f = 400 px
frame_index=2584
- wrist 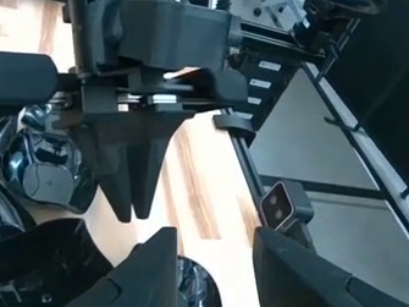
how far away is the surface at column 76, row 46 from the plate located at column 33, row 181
0.16 m
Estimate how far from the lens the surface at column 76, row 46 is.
0.24 m
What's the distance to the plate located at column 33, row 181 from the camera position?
0.34 m
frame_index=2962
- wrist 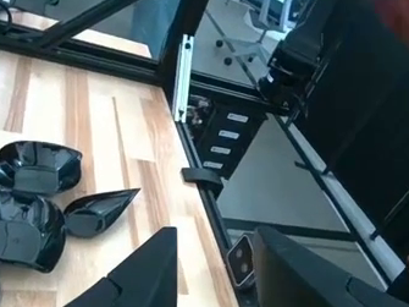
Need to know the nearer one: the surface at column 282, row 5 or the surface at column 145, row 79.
The surface at column 145, row 79
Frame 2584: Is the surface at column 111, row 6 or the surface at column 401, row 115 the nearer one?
The surface at column 111, row 6
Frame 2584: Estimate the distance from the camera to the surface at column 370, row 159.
2.35 m
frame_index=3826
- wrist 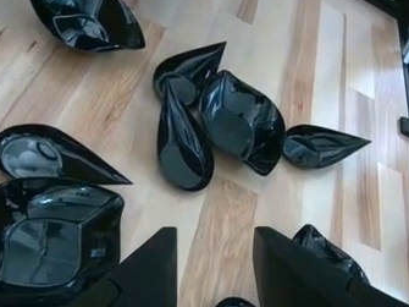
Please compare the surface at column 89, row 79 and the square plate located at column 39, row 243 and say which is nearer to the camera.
The square plate located at column 39, row 243
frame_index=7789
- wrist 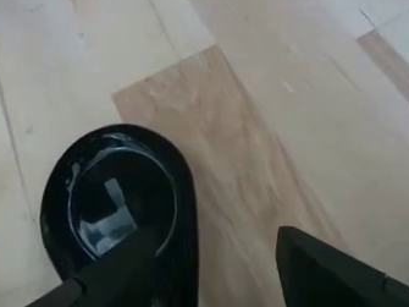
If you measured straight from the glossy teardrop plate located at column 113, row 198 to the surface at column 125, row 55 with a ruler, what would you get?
0.07 m
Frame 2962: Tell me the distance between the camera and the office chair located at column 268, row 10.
3.38 m
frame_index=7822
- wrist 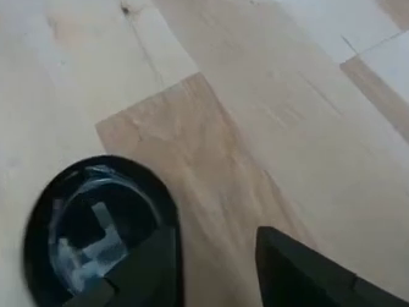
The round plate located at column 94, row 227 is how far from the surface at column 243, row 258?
0.05 m
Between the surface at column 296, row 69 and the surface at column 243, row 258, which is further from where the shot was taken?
The surface at column 296, row 69
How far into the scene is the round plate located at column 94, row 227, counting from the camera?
0.12 m
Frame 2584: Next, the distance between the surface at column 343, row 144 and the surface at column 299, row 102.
0.41 m
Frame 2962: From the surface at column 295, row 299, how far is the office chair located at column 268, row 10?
3.55 m
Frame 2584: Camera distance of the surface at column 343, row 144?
2.42 m
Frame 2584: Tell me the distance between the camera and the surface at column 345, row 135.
2.52 m
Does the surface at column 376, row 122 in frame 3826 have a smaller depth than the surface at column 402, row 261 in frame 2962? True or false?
True
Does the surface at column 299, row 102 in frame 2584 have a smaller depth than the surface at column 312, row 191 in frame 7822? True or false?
False
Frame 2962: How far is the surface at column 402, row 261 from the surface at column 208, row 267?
1.97 m
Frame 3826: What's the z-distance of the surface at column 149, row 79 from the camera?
0.37 m
